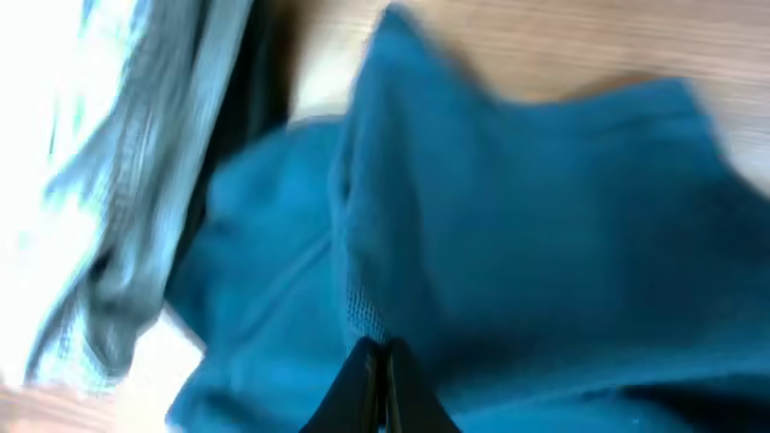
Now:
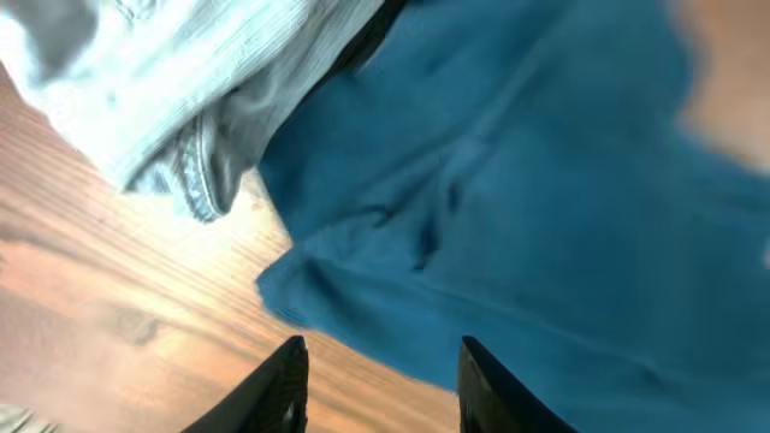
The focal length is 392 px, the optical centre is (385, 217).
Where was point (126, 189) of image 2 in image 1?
[28, 377]
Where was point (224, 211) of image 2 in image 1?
[114, 375]
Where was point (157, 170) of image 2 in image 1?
[45, 359]
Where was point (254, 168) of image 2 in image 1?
[177, 314]
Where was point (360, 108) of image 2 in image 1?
[239, 245]
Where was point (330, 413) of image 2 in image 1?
out of view
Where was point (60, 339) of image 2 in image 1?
out of view
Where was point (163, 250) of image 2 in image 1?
[129, 400]
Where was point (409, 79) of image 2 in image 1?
[269, 212]
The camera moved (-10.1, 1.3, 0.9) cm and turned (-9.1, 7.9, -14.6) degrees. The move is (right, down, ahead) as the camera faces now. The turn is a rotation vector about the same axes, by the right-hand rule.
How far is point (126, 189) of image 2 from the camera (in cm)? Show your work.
In image 1: (28, 377)
Lens distortion: small
With the camera's turn undone = (28, 377) rotated by (9.1, -7.9, 14.6) degrees = (-96, 216)
Parallax in x = -96 - 126 = -222 px
Pixels from centre = -96 - 385 = -481 px
Depth = (focal length * move right - pixels from centre * move ahead) / parallax = (392 * (-10.1) - (-481) * 0.9) / (-222) = (-3959.2 - (-432.9)) / (-222) = -3526.3 / (-222) = 15.9 cm
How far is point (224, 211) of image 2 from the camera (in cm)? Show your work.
In image 1: (114, 375)
Lens distortion: small
With the camera's turn undone = (114, 375) rotated by (9.1, -7.9, 14.6) degrees = (11, 237)
Parallax in x = 11 - 224 = -213 px
Pixels from centre = 11 - 385 = -374 px
Depth = (focal length * move right - pixels from centre * move ahead) / parallax = (392 * (-10.1) - (-374) * 0.9) / (-213) = (-3959.2 - (-336.6)) / (-213) = -3622.6 / (-213) = 17.0 cm
